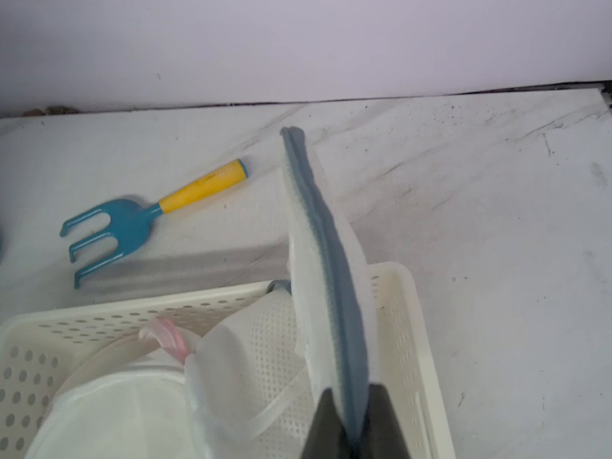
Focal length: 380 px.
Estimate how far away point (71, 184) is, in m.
0.466
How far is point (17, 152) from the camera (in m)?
0.494
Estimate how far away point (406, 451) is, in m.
0.073
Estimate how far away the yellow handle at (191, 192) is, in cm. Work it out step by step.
Physical size: about 10.1 cm
Edges: (160, 208), (244, 167)
Size in the image = sqrt((244 - 160)^2 + (208 - 167)^2) = 93 px
Depth = focal length * physical size / size in the image = 380 * 10.1 / 93 = 41.3 cm
